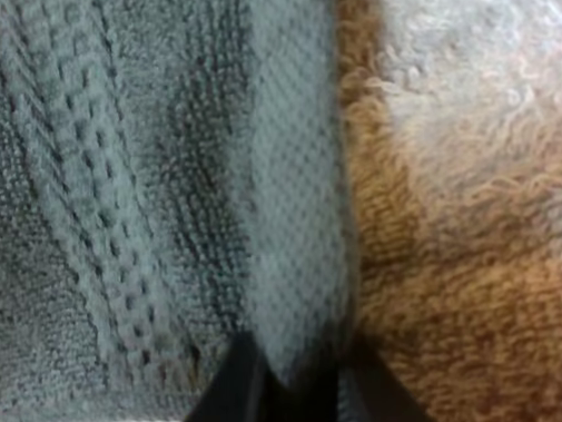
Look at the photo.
1. At what distance from the camera does point 296,9 appear? Use centimetres. A rough figure will do.
11
2. Find the distance between point 467,254 and the camera. Use centimetres. A rough figure will do.
11
3. I'd like the distance from the camera to point 296,106. Use centimetres. A rough figure will do.
11
4. If I'm looking through this camera, how far away is point 523,369? Use centimetres. A rough figure will do.
10
5. closer to camera: point 86,198 or point 510,203?
point 510,203
